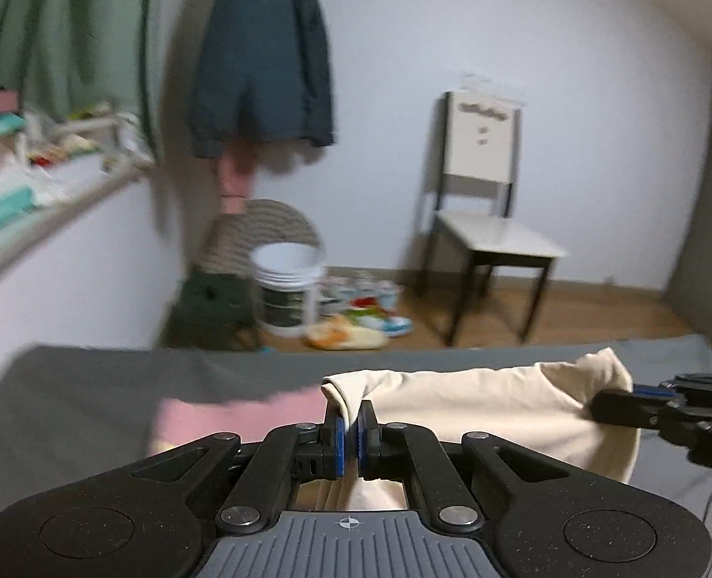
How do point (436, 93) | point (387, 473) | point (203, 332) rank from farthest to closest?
point (436, 93) → point (203, 332) → point (387, 473)

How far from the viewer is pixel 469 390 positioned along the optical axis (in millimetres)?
169

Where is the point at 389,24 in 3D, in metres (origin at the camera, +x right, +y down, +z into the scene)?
(0.134, -1.021, 1.162)

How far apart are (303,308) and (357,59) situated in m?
0.951

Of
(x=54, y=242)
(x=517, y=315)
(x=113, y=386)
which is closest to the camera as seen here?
(x=113, y=386)

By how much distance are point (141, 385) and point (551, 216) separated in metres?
1.823

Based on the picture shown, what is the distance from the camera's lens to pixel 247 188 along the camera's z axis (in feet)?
3.654

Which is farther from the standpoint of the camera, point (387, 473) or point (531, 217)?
point (531, 217)

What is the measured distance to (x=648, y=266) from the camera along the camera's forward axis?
190.9 cm

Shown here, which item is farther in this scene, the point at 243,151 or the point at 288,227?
the point at 288,227

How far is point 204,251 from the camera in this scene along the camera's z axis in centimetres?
138.8

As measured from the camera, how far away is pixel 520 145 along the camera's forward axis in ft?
4.787

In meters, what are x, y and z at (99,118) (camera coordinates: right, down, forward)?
(-0.620, -0.436, 0.683)

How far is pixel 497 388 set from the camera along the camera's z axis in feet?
0.576

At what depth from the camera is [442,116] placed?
4.500 feet

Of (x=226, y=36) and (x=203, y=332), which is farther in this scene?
(x=203, y=332)

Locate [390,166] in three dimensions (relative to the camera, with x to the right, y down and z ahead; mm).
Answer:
(138, -494, 1442)

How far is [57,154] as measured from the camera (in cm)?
58.8

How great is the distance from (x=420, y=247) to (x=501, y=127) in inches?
25.34

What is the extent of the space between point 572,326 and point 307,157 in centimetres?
138.4

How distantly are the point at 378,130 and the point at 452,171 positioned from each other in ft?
1.083

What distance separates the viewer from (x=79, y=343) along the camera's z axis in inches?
23.01

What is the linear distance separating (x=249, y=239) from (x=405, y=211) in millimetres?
646
